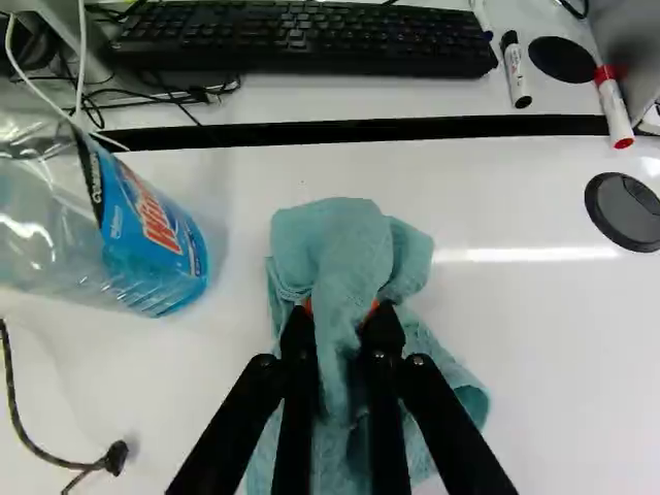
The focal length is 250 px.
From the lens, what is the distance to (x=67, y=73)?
10.48 inches

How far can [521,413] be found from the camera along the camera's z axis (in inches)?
7.15

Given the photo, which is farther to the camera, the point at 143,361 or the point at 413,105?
the point at 413,105

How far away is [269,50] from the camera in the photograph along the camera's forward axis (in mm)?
263

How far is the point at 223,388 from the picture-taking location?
0.621 ft

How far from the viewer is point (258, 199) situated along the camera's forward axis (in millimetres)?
245

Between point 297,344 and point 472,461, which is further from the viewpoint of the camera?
point 297,344

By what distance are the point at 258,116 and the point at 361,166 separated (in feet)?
0.429

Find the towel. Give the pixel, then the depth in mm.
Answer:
(351,249), 136 mm

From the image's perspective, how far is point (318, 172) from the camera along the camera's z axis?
0.255 meters

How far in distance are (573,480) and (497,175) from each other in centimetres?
25.9

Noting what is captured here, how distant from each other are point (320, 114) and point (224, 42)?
0.129 m

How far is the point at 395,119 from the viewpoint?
0.893 ft

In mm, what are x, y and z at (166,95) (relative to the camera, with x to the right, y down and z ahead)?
(-195, -184, 276)

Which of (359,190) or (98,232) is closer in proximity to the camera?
(98,232)

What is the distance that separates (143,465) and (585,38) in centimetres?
67.4

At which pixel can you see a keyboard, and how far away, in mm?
(309, 39), 269 mm

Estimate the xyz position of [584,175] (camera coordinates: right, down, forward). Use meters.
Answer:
(0.257, -0.085, 0.251)

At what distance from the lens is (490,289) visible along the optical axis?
8.41 inches

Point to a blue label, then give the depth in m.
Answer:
[155,233], 0.155 m
